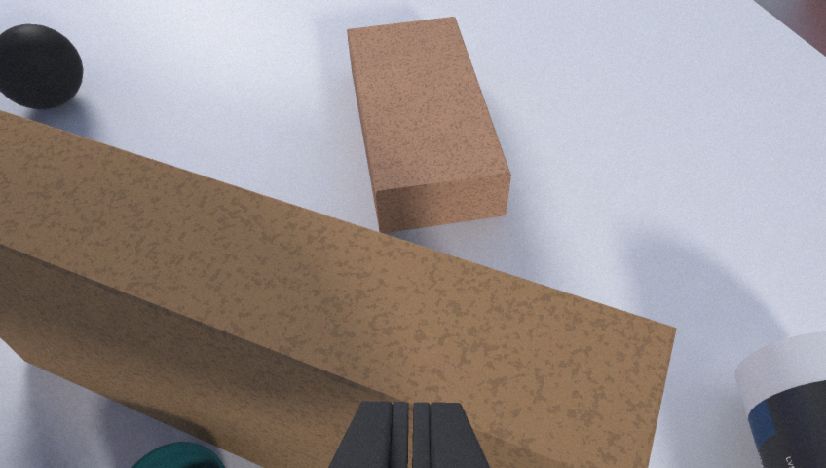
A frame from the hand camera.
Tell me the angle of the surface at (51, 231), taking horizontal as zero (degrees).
Approximately 0°.
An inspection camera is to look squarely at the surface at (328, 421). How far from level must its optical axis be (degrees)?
Approximately 0°.
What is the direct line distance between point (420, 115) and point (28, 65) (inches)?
Approximately 7.1 inches.
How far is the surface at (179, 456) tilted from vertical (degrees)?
Approximately 3°.
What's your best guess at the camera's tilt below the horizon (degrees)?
Approximately 52°.
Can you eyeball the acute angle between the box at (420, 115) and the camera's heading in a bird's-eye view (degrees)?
Approximately 8°.
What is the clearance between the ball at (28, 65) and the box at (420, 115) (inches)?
Approximately 5.1 inches.
